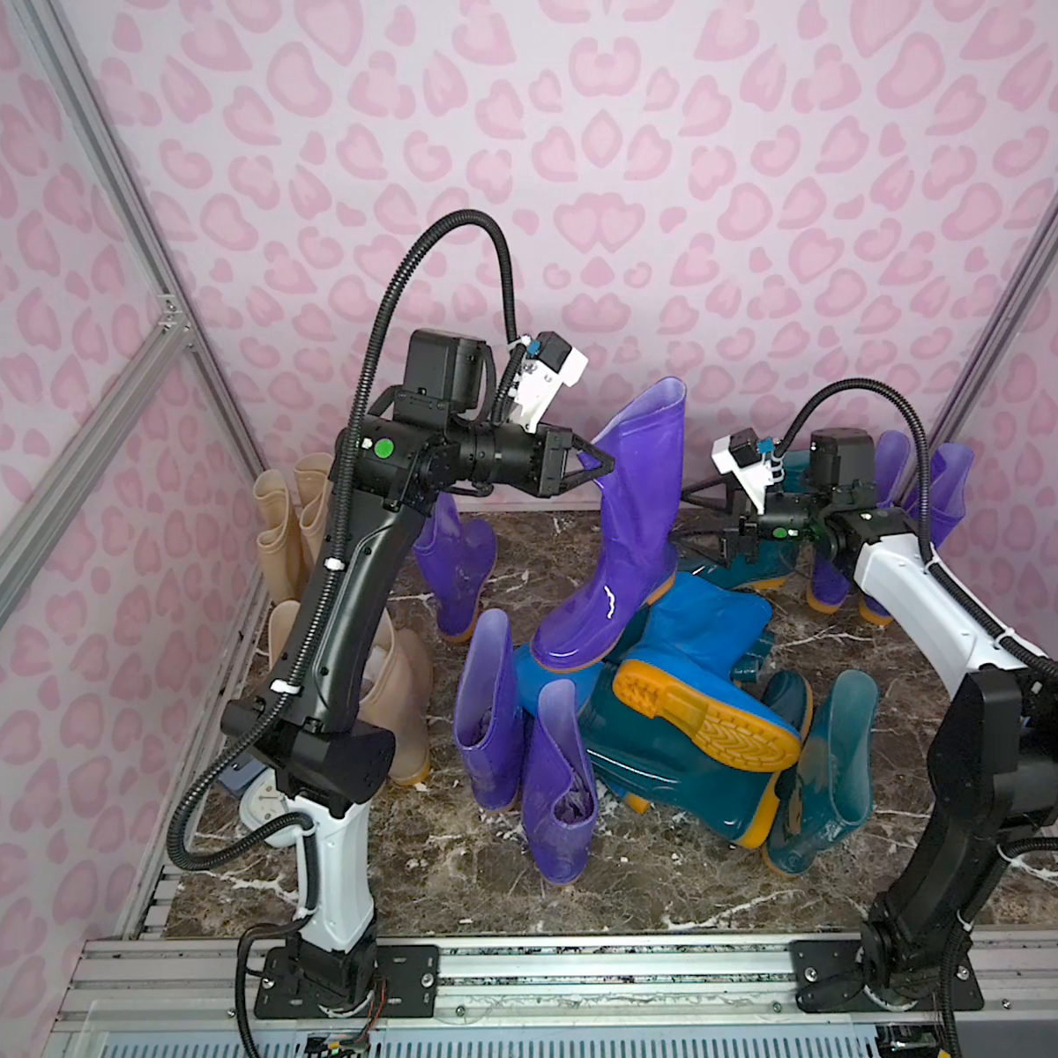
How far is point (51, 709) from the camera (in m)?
0.745
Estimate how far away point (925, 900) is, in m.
0.611
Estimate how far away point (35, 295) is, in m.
0.719
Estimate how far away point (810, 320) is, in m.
0.995
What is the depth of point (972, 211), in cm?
87.5
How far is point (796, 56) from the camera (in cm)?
75.9
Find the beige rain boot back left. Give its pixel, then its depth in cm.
(279, 540), 83.8 cm
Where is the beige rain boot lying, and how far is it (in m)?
(283, 614), 0.767 m
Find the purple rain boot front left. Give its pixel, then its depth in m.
(489, 729), 0.665 m
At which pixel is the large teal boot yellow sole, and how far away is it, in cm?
(645, 764), 82.6 cm
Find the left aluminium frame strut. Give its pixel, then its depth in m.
(27, 537), 0.663 m
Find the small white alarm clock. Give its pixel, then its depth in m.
(263, 797), 0.867 m
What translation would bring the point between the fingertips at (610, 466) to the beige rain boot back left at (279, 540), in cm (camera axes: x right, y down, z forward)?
-40.7, 7.0, 16.3
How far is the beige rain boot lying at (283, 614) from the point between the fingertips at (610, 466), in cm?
41.5
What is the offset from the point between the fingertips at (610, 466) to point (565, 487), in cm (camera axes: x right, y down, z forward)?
-4.6, 2.5, -3.8
